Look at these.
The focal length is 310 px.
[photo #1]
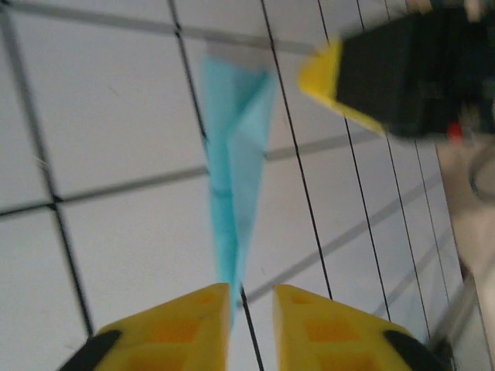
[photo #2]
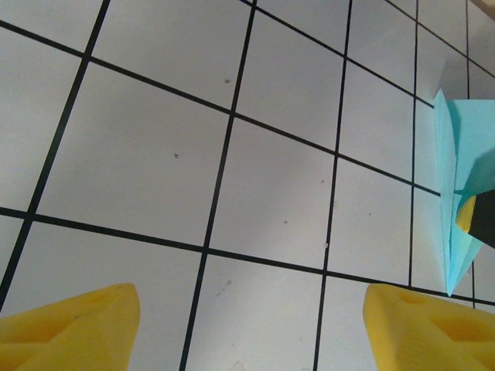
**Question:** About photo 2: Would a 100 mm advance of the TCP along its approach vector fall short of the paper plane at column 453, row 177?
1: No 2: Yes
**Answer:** 2

